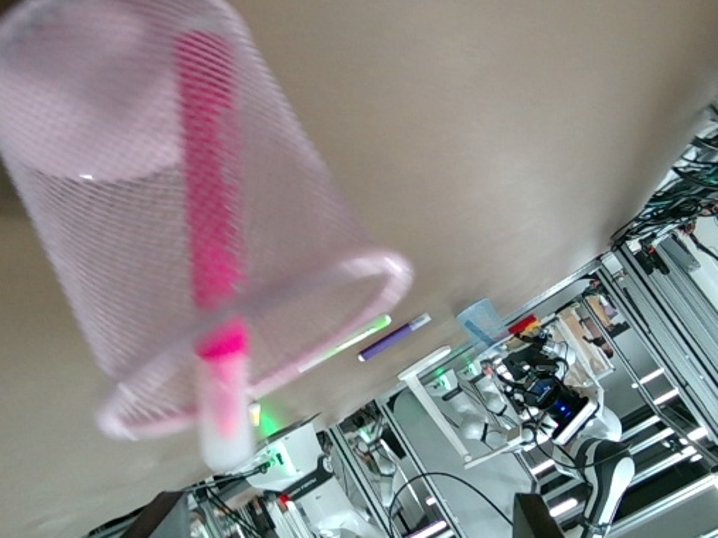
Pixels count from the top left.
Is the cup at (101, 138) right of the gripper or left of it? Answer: Left
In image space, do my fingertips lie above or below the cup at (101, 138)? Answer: Below
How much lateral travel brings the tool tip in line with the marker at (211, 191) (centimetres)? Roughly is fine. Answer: Left by 3 centimetres
